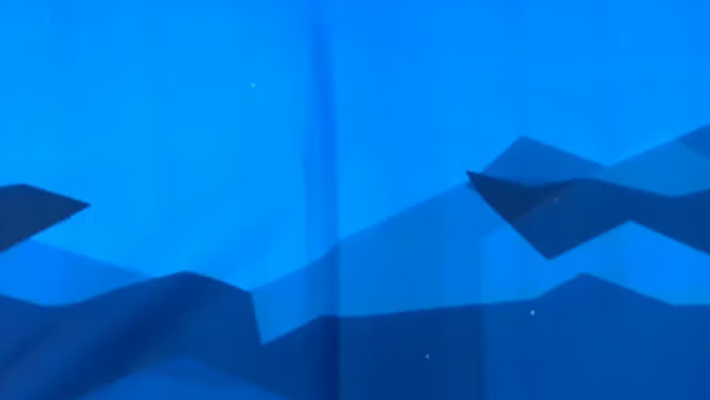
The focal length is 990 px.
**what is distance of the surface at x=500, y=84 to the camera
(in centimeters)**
44.9 cm

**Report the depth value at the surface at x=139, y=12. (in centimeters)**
46.1 cm

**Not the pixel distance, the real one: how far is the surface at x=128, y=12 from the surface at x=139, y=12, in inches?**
0.2 in

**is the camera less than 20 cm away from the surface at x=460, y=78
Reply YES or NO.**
NO

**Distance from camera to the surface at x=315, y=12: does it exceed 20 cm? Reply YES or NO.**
YES

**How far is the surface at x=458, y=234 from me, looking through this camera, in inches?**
17.5 in

